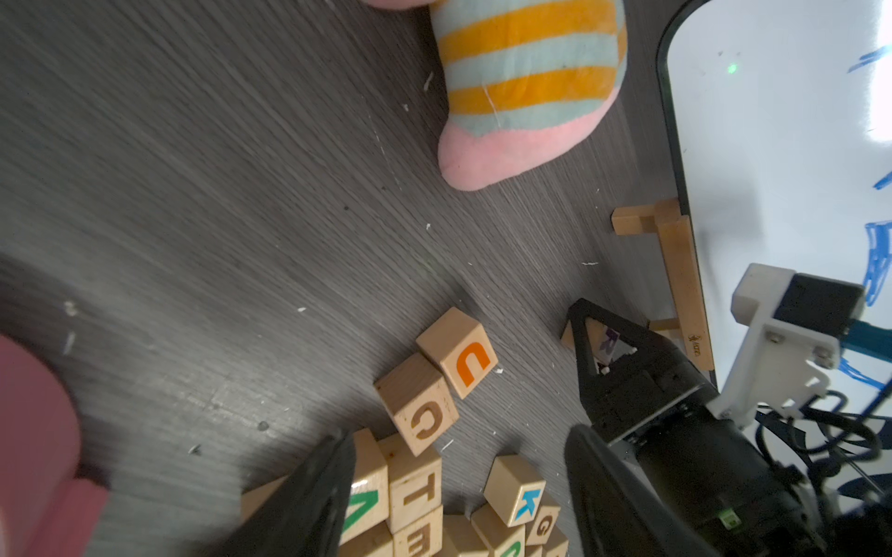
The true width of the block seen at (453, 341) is 3.9 centimetres.
